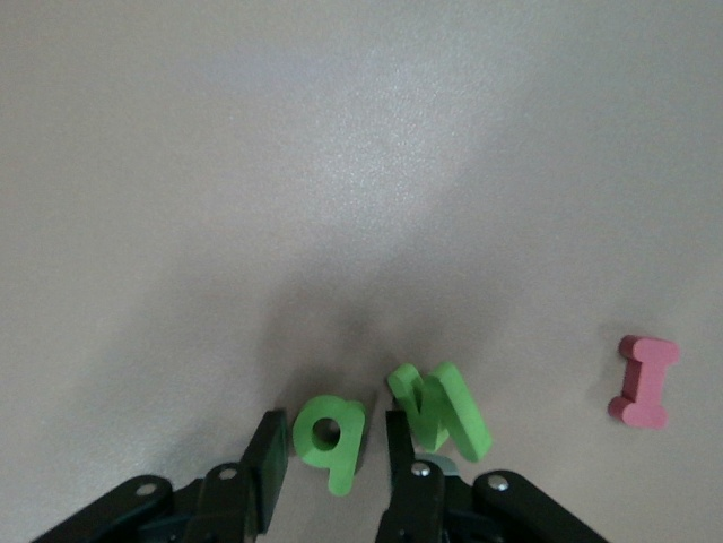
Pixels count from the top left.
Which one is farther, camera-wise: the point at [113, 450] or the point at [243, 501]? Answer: the point at [113, 450]
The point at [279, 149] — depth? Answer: 15.4 centimetres
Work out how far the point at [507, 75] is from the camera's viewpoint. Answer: 15.5 centimetres
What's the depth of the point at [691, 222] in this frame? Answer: 16.0 centimetres
